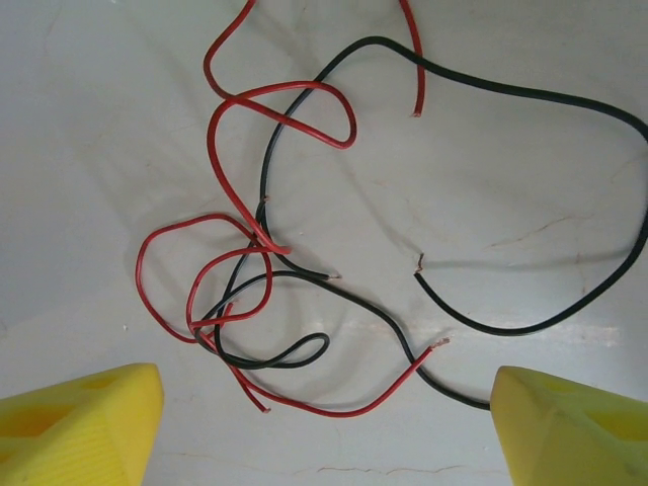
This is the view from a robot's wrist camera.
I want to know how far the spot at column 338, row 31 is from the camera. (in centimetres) 18.8
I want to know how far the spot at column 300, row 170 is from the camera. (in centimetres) 21.4
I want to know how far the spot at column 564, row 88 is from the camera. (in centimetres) 16.1
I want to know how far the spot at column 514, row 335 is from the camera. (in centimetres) 17.7
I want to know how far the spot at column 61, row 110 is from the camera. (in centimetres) 26.6
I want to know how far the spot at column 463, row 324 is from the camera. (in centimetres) 20.3
